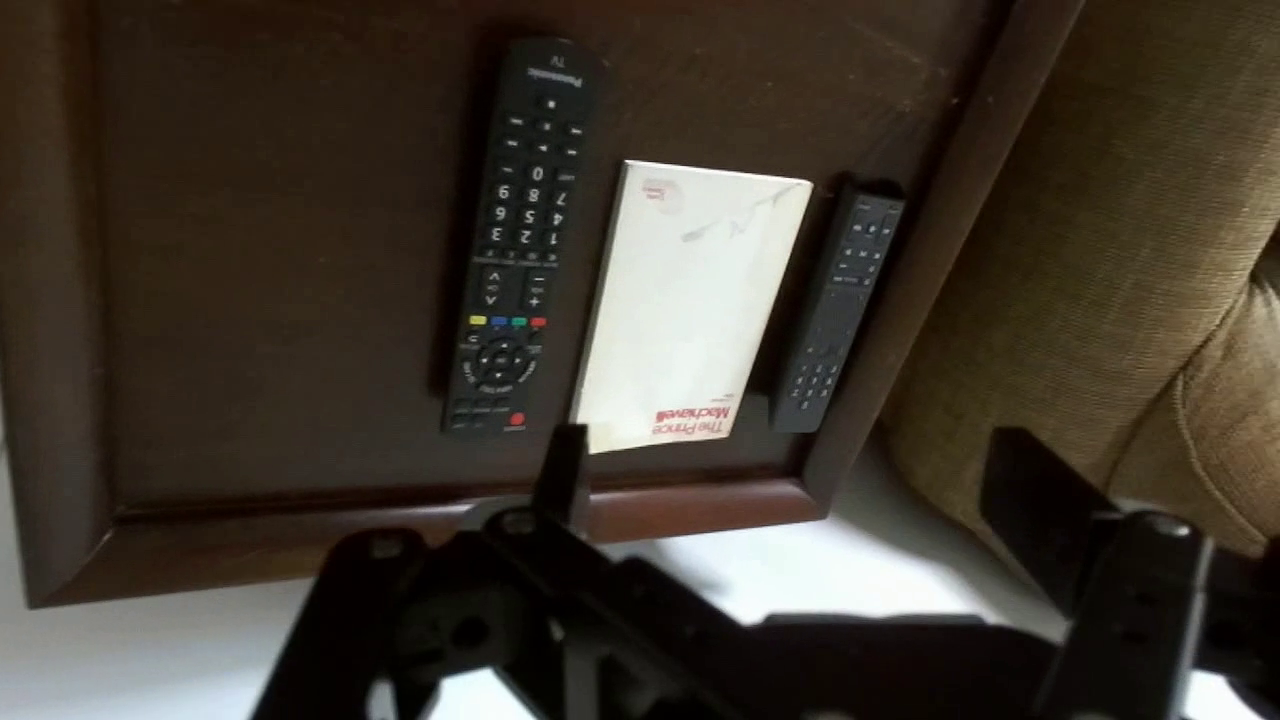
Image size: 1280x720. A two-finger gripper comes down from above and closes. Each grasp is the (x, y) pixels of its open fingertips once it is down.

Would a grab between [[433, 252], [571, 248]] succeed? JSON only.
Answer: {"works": true}

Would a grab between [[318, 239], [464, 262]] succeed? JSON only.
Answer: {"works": false, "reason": "finger_hits_object"}

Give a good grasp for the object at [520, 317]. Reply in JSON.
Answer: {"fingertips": [[437, 242], [567, 256]]}

